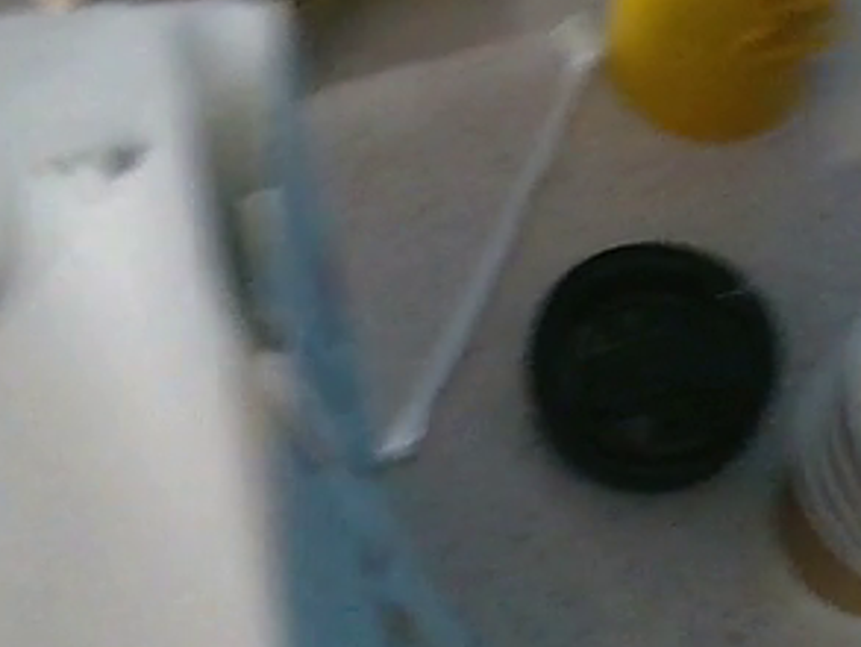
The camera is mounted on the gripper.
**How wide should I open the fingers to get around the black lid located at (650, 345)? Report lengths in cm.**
Approx. 8.7 cm.

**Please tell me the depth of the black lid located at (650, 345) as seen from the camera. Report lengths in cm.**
Approx. 43.1 cm.

